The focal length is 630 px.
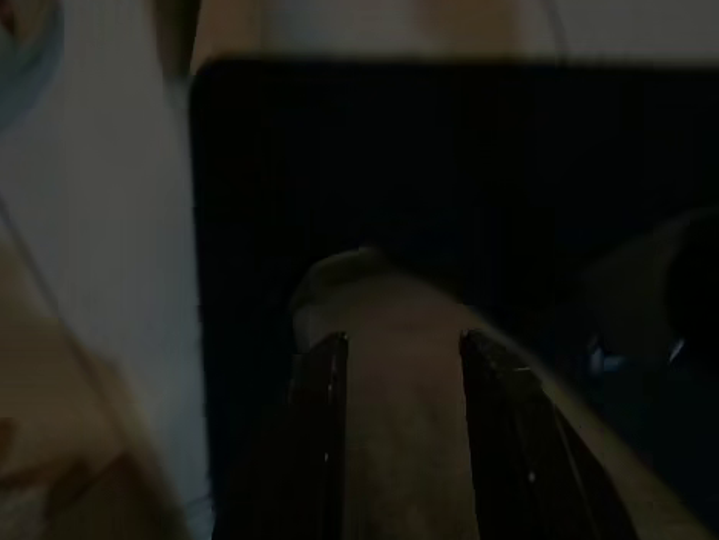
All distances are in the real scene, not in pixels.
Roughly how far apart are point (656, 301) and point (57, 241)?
476 millimetres

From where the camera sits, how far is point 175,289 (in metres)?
0.568

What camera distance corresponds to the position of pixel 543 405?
86mm

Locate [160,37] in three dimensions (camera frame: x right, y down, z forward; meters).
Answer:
(-0.173, -0.202, 0.546)

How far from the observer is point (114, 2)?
537 millimetres

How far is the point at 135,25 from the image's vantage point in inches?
21.35

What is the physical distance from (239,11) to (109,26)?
112mm

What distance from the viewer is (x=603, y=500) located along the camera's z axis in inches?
2.87

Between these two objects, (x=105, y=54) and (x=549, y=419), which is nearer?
(x=549, y=419)

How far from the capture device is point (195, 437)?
577 millimetres

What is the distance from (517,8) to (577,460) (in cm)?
63.5

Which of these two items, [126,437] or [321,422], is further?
[126,437]

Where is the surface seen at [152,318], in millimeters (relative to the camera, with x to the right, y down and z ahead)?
(-187, 44, 567)

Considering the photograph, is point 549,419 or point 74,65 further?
point 74,65

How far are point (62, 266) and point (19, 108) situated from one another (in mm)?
138

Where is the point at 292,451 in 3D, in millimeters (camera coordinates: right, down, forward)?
(-9, 23, 79)

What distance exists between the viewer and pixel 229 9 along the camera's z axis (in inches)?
21.99

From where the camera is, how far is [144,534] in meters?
0.534

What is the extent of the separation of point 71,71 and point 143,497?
14.82 inches

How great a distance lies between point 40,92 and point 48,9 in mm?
67

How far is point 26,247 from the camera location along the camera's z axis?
54.2 centimetres
